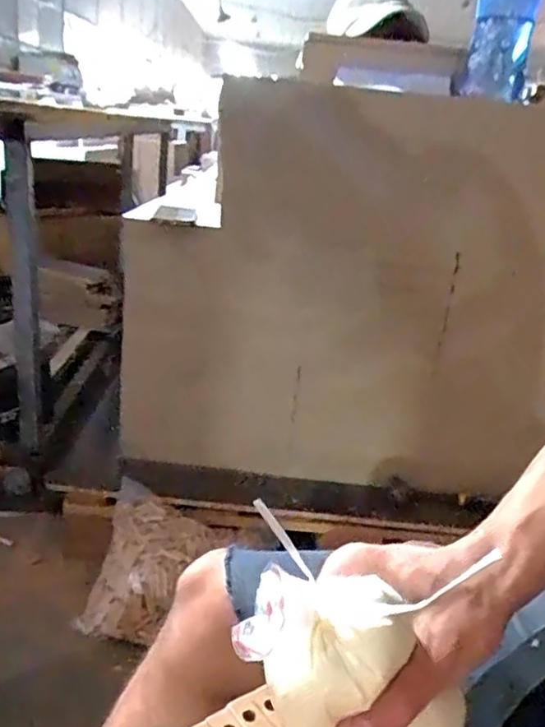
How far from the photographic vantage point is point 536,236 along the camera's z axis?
112.3 centimetres

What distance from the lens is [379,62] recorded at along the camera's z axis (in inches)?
41.17

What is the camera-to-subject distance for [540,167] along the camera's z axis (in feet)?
3.574

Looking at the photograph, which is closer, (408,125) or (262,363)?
(408,125)

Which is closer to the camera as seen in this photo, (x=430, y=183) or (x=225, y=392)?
(x=430, y=183)

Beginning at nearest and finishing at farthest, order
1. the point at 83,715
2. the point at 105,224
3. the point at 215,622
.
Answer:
the point at 215,622, the point at 83,715, the point at 105,224

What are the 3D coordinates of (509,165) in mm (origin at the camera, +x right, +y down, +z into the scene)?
(410, -342, 1095)

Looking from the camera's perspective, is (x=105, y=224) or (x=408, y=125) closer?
(x=408, y=125)

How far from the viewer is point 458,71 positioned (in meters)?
1.093

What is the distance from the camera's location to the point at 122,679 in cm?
94.3

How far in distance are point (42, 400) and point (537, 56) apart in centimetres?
111.4

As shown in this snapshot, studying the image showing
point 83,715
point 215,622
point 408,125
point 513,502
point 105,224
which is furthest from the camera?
point 105,224

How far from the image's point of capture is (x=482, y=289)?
44.60 inches

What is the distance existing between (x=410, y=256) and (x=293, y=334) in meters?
0.253

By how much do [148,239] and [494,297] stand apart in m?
0.625

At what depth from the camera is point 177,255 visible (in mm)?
1062

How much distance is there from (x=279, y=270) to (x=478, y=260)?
352mm

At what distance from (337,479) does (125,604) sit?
47.8cm

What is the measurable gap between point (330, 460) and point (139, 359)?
430mm

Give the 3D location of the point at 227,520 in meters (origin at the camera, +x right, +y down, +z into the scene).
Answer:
(-0.087, 0.300, 1.167)

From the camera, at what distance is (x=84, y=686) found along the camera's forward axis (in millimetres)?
920

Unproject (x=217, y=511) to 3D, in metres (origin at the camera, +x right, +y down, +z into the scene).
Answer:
(-0.105, 0.283, 1.163)

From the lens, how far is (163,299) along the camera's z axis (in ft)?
3.630
